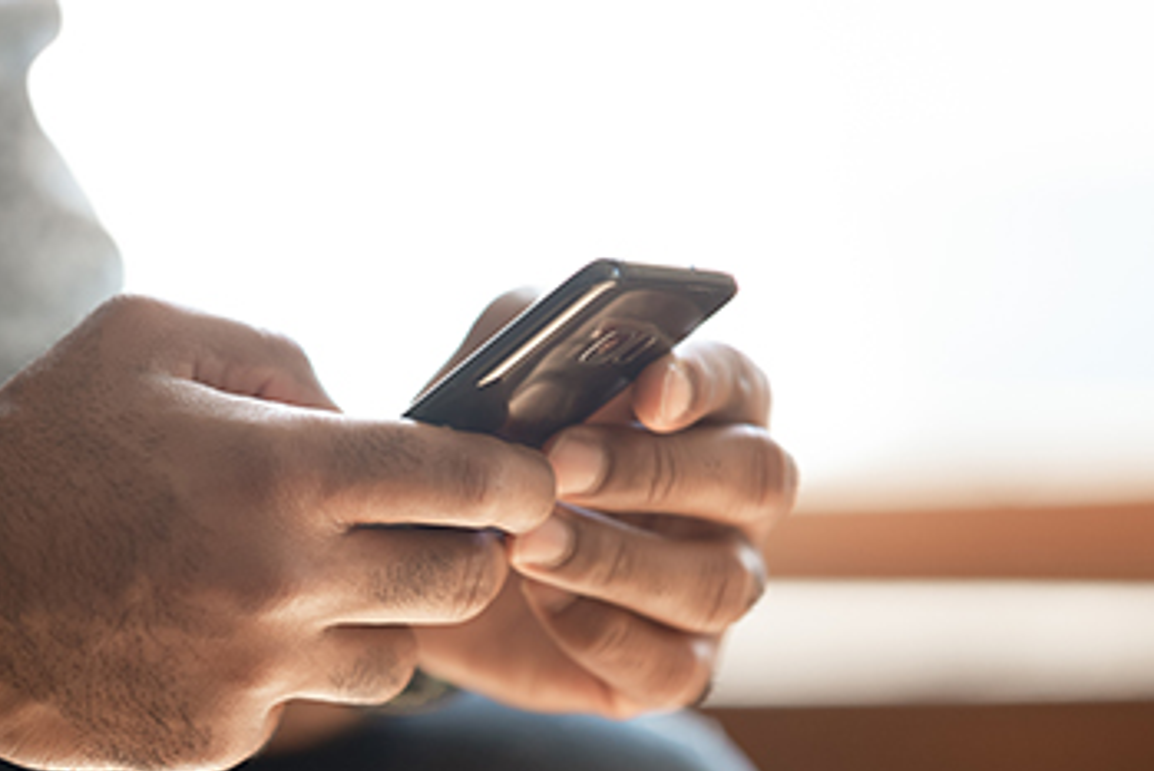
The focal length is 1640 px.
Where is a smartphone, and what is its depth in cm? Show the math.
Position in the image: (573, 349)
Opposite edges: (424, 421), (722, 272)
Size in pixels = sqrt((722 - 424)^2 + (421 - 272)^2) = 333 px
True size ≈ 6.8 cm
Depth = focal length * true size / size in pixels = 1640 * 6.8 / 333 = 33.5 cm
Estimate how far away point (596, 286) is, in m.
0.311
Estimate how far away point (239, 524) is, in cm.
31.9
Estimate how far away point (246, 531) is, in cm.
31.9
